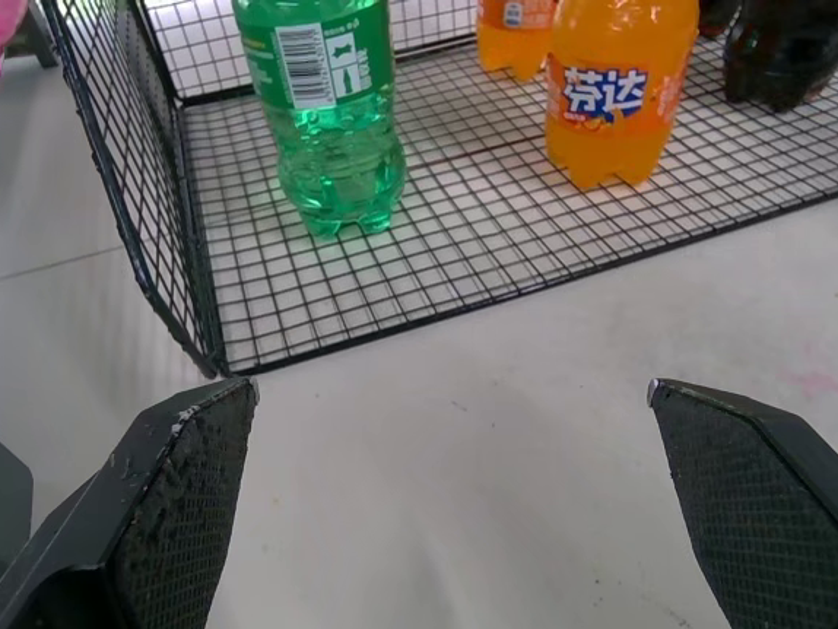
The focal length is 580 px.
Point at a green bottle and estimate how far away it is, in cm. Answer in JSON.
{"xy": [318, 54], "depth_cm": 22.9}
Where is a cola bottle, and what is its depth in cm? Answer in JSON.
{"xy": [786, 44], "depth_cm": 30.0}
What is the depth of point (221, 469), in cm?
8.4
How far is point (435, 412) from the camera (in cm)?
21.3
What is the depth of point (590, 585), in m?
0.166
